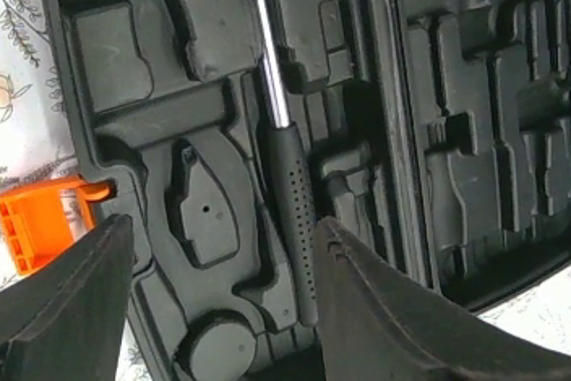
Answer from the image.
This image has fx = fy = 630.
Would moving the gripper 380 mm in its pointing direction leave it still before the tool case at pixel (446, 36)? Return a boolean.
false
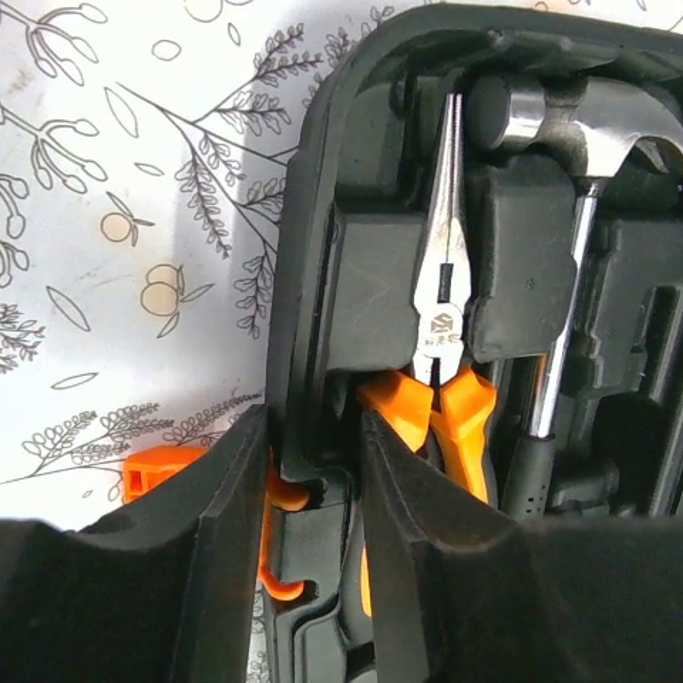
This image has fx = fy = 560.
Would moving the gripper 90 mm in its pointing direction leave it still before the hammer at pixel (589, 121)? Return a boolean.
false
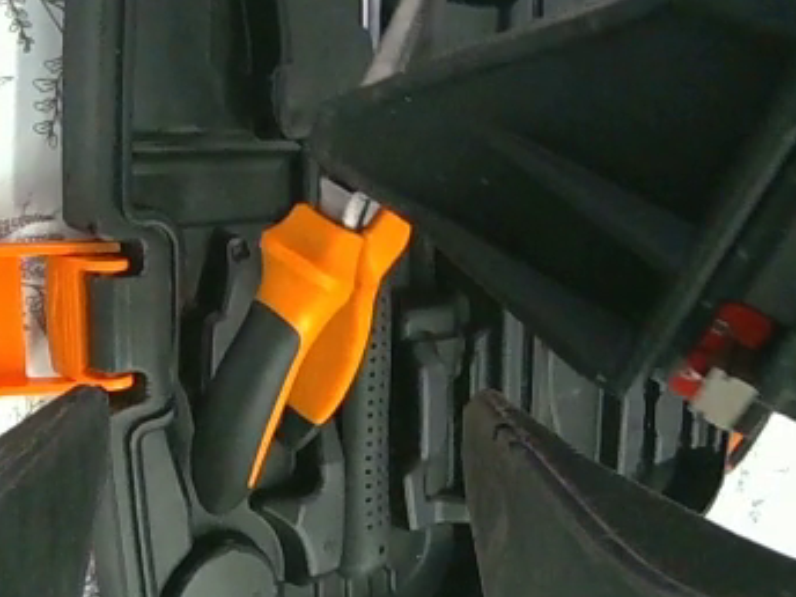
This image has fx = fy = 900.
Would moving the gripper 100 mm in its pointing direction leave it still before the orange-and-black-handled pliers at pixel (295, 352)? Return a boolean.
false
